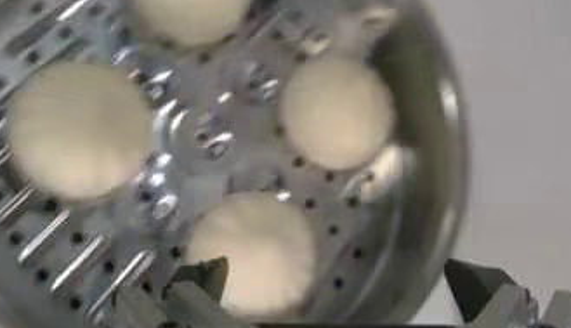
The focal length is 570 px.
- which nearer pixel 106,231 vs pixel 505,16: pixel 106,231
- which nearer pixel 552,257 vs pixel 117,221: pixel 117,221
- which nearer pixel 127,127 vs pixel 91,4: pixel 127,127
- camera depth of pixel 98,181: 30.4 centimeters
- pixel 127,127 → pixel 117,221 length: 5.4 centimeters
